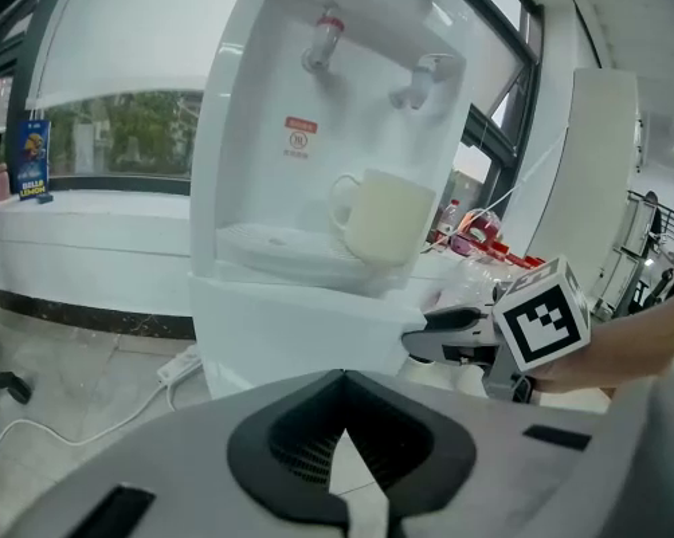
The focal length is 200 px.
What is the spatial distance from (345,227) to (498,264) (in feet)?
2.25

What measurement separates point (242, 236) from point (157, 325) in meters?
0.56

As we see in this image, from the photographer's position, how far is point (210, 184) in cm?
16.8

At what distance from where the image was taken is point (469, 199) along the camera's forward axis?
122.1cm

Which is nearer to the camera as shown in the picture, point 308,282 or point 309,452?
point 309,452

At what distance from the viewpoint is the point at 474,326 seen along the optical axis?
0.18 meters

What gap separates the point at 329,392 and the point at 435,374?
768 millimetres

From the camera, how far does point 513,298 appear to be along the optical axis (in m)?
0.13

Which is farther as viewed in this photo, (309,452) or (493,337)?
(493,337)

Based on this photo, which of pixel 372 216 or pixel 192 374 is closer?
pixel 372 216

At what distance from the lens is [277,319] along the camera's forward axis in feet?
0.77

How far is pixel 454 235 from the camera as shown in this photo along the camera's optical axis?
0.95 meters

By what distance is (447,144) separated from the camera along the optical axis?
221 mm

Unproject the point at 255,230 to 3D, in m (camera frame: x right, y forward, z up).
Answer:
(-0.090, 0.215, 0.043)

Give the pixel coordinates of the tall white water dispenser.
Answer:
(306, 90)

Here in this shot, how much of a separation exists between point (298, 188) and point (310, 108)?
0.09m

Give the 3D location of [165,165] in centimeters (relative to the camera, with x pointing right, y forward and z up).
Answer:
(-66.0, 60.2, 40.0)

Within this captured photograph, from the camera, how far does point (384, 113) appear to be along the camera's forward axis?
0.21 metres
